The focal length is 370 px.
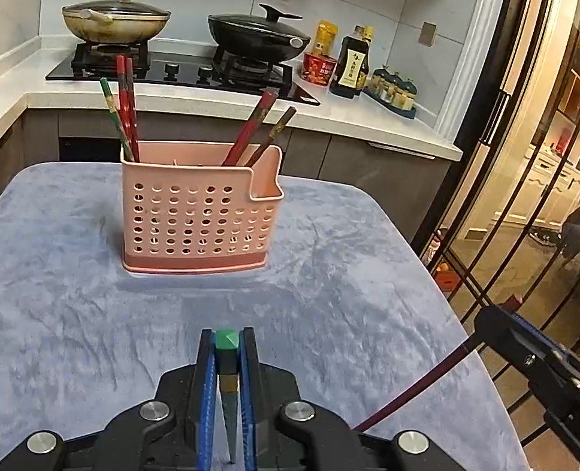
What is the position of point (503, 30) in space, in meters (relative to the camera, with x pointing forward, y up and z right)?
(0.957, 0.682, 0.760)

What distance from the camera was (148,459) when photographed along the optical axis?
0.06 meters

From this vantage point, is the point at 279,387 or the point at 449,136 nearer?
the point at 279,387

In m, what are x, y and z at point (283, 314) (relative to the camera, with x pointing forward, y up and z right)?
(0.425, -0.092, -0.007)

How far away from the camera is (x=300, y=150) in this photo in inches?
39.22

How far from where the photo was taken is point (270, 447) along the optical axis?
7.3 cm

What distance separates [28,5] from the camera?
0.79 metres

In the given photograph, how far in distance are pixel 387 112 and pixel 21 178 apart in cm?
118.1

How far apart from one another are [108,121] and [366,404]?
78.7cm

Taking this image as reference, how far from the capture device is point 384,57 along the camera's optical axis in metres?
1.50

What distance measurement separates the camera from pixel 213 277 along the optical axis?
44.1 cm

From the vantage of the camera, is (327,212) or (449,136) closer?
(327,212)

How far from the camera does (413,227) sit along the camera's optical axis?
1363 millimetres

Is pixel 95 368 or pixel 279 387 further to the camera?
pixel 95 368

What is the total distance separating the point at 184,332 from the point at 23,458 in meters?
0.32

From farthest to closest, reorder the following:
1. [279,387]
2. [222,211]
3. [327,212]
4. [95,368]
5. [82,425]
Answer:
[327,212], [222,211], [95,368], [82,425], [279,387]

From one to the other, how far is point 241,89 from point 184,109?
0.691 ft

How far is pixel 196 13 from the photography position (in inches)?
45.20

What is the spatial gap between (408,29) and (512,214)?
7.544ft

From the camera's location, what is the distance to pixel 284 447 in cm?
7.3

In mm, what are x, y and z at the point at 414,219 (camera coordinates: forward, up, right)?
(1339, 63, 472)

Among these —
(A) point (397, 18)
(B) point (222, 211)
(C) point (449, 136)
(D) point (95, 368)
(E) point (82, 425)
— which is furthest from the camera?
(A) point (397, 18)

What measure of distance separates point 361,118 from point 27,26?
1120 millimetres
